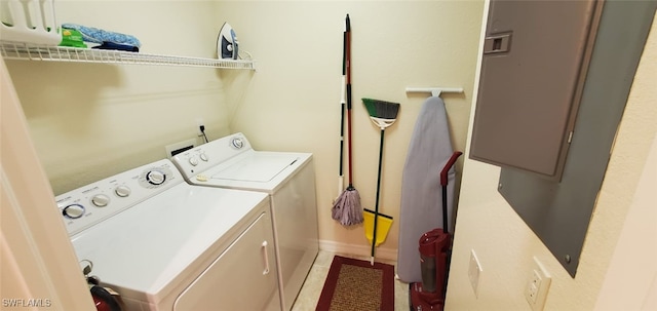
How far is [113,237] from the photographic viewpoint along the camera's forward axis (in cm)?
101

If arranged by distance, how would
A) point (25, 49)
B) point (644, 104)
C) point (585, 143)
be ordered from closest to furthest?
point (644, 104) → point (585, 143) → point (25, 49)

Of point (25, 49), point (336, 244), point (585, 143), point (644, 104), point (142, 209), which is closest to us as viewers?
point (644, 104)

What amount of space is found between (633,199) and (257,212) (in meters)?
1.20

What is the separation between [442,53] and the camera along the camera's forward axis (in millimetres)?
1633

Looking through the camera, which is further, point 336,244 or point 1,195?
point 336,244

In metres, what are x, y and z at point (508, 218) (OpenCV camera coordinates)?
(0.47, 0.16, 0.68)

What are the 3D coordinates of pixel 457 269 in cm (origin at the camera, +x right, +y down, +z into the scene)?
(56, 50, 113)

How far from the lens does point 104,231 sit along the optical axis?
3.44 ft

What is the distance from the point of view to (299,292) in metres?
1.86

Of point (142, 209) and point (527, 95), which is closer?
point (527, 95)

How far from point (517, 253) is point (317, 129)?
1.54 metres

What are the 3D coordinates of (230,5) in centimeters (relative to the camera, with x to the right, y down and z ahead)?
(-73, -111, 192)

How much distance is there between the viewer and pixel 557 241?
1.60 feet

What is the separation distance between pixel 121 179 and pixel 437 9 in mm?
1976

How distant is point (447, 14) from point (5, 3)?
1.93 meters

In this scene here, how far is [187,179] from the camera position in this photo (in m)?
1.55

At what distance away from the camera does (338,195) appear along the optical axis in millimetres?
2107

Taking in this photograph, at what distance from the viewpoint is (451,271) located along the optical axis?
123 centimetres

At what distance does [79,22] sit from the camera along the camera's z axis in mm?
1186

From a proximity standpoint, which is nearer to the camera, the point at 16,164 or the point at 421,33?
the point at 16,164

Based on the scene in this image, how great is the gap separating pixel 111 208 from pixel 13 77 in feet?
2.01

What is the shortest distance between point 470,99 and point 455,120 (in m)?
0.16
